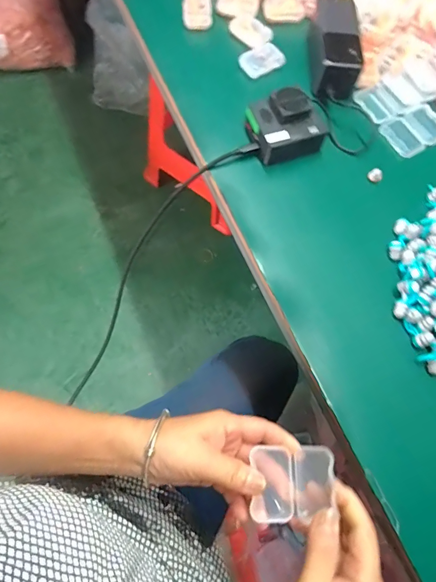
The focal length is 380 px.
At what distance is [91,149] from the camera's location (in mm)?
1318

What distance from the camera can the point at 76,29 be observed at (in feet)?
4.587

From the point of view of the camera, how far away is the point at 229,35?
526 millimetres

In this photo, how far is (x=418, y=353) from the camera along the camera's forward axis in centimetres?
38.0

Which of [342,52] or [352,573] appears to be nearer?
[352,573]

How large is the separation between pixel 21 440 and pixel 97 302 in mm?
846

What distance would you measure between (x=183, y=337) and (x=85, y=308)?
31.0cm

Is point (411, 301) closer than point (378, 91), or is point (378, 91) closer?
point (411, 301)

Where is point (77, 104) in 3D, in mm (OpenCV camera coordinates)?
(-500, -661, 1346)

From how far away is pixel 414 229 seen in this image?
419mm

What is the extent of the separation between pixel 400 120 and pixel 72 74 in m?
1.334

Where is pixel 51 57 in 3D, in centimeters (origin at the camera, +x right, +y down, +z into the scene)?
(-60.5, -84.7, 137.3)

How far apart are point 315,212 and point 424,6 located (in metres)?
0.344

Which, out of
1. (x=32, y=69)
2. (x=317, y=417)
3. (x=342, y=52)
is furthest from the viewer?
(x=32, y=69)

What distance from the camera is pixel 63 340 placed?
1.109m

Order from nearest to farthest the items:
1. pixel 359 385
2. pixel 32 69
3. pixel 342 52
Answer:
1. pixel 359 385
2. pixel 342 52
3. pixel 32 69

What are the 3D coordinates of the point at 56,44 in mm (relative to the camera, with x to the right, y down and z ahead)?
(-569, -869, 1337)

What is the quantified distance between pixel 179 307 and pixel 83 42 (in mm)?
1082

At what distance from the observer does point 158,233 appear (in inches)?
49.14

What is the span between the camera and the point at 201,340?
3.637 ft

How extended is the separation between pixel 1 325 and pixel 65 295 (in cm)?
21.0

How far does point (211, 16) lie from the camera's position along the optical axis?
1.724ft

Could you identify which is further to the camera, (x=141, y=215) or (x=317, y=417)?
(x=141, y=215)
